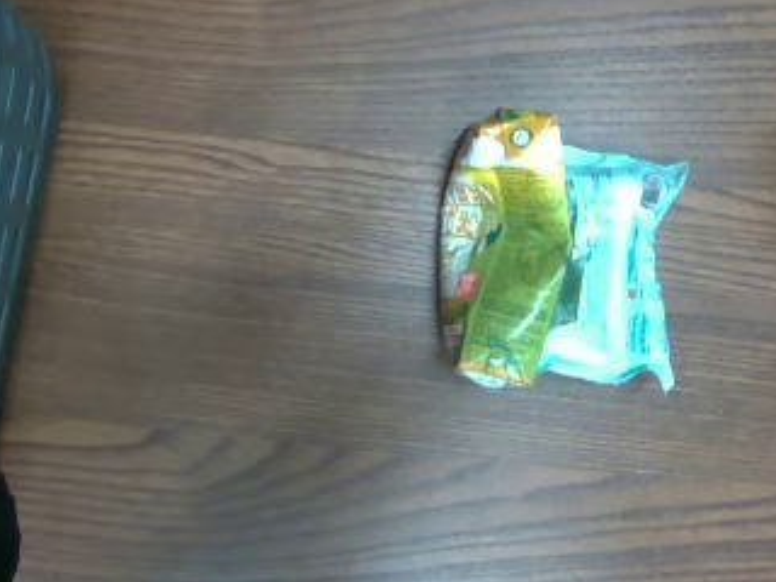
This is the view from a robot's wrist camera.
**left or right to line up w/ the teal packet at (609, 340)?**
Right

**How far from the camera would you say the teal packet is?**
401 millimeters

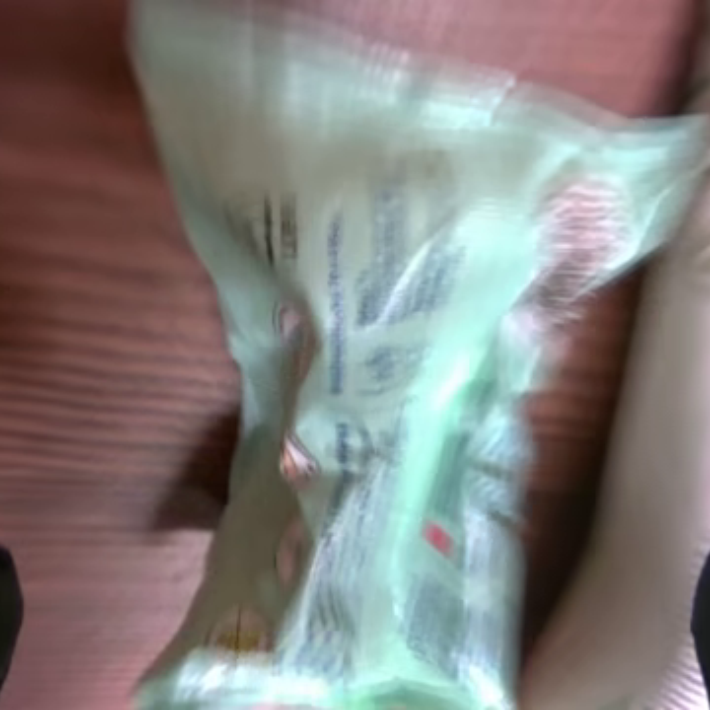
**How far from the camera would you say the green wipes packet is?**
84 millimeters

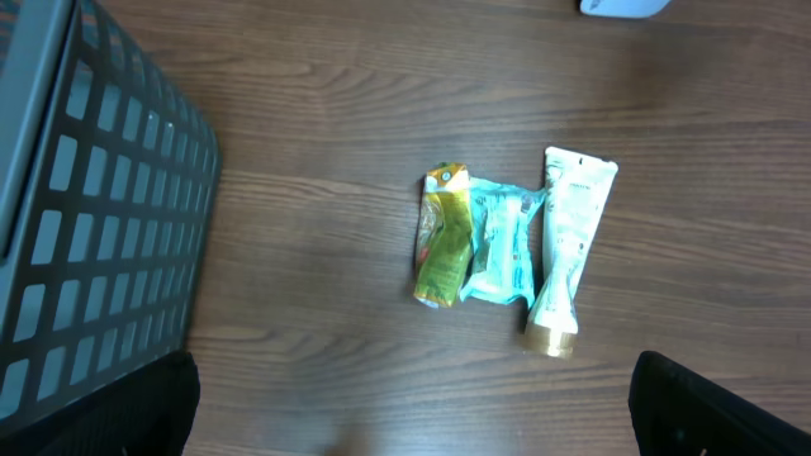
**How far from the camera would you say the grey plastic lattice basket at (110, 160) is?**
230 millimeters

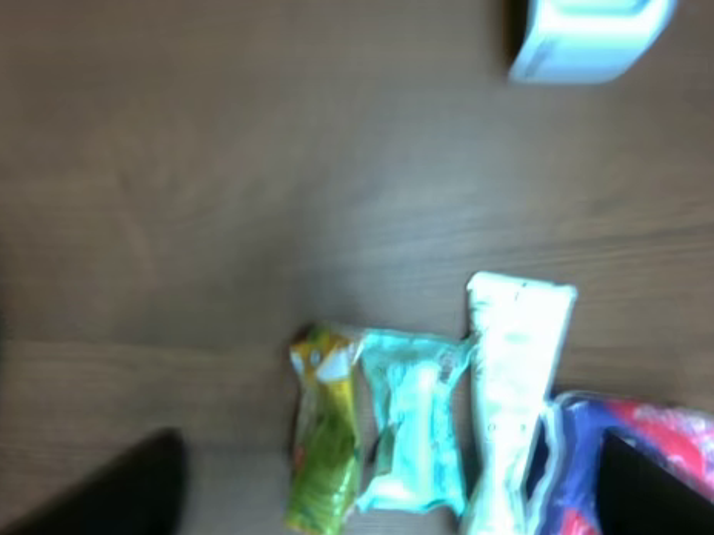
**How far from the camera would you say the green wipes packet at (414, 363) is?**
343 millimeters

